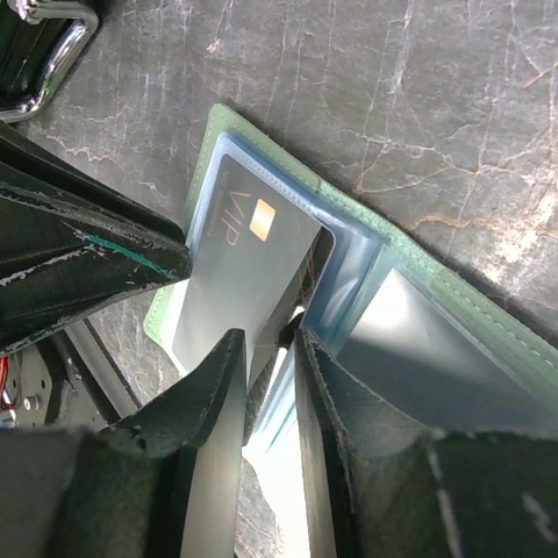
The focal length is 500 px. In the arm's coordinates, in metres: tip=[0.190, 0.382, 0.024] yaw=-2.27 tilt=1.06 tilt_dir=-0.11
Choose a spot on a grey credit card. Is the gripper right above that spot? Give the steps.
Grey credit card: pixel (254, 267)
Spot straight below the gripper: (281, 336)
Offset right in the picture ~ -0.011 m
Offset up in the picture ~ 0.021 m
Picture right, in the arm's axes = (cos(yaw), sin(yaw)) = (cos(-2.27), sin(-2.27)) = (-0.644, -0.765)
Picture up, in the arm's axes = (-sin(yaw), cos(yaw)) = (0.765, -0.644)
Move = offset right * picture right + offset up * picture up = -0.011 * (-0.644, -0.765) + 0.021 * (0.765, -0.644) = (0.023, -0.005) m
Target = tip + move = (0.190, 0.382) + (0.023, -0.005) = (0.213, 0.377) m
Length of the move = sqrt(0.023**2 + (-0.005)**2) = 0.024 m
Lined up (within 0.02 m)? 0.024 >= 0.02, so no
